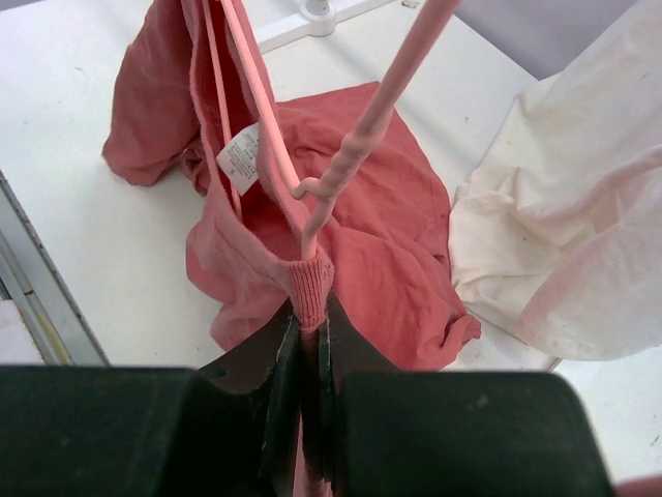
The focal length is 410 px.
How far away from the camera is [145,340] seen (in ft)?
1.24

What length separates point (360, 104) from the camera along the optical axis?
0.55 metres

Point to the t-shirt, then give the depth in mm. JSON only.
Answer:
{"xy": [398, 207], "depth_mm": 473}

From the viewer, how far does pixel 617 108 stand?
1.395 ft

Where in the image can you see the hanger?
(364, 133)

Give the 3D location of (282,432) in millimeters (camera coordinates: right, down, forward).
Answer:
(-10, 36, 81)

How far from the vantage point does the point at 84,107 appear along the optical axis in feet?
1.63

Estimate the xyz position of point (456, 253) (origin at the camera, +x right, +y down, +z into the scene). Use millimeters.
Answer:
(139, -2, 448)

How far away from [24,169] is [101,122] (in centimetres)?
10.0

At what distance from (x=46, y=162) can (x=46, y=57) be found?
178mm

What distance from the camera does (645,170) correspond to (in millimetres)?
227

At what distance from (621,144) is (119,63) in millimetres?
601

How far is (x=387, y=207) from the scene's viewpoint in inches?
18.56

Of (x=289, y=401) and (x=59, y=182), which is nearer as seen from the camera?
(x=289, y=401)

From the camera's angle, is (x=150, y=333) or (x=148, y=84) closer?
(x=148, y=84)

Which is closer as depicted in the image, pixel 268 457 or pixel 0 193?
pixel 268 457

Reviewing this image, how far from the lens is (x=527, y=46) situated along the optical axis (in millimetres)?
635

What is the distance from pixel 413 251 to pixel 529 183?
0.16 metres

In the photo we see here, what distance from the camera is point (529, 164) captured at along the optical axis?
52.1 cm
